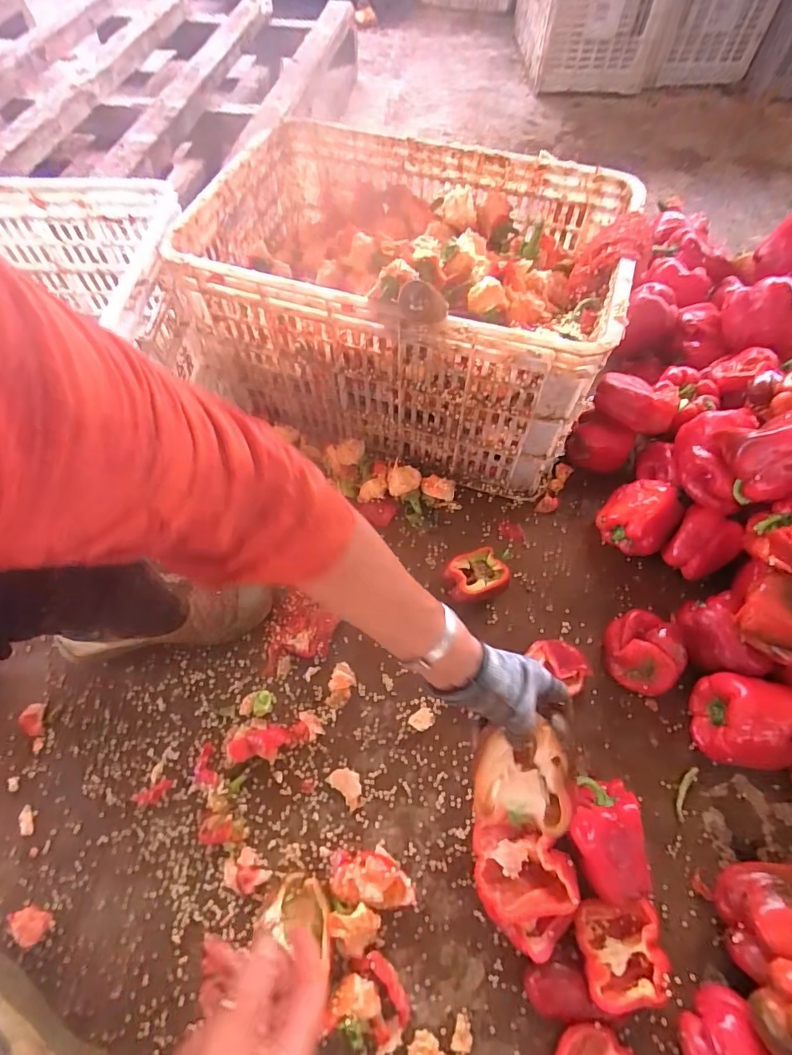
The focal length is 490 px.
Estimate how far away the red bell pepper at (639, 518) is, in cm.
67.4
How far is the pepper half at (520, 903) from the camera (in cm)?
49.2
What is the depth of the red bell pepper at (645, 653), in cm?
59.8
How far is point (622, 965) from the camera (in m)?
0.452
